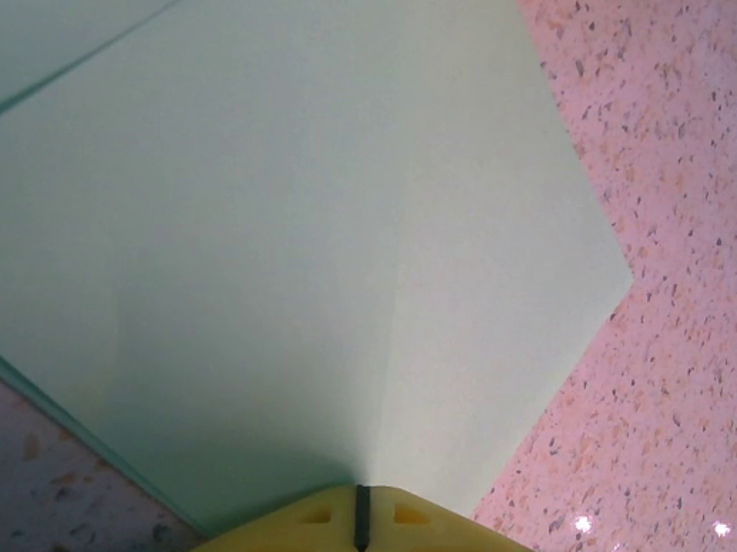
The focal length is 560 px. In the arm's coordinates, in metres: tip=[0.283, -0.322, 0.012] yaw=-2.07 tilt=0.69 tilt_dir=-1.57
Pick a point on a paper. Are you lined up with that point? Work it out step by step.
Paper: at (300, 216)
Going straight down, the gripper lands at: (352, 511)
Gap right in the picture ~ -0.010 m
Gap up in the picture ~ 0.050 m
Picture right, in the arm's axes = (cos(yaw), sin(yaw)) = (cos(-2.07), sin(-2.07)) = (-0.479, -0.878)
Picture up, in the arm's axes = (-sin(yaw), cos(yaw)) = (0.878, -0.479)
Move = gap right * picture right + gap up * picture up = -0.010 * (-0.479, -0.878) + 0.050 * (0.878, -0.479) = (0.049, -0.015) m
Target = tip + move = (0.283, -0.322) + (0.049, -0.015) = (0.332, -0.337) m
Length of the move = sqrt(0.049**2 + (-0.015)**2) = 0.051 m
Lined up (within 0.02 m)? 0.051 >= 0.02, so no
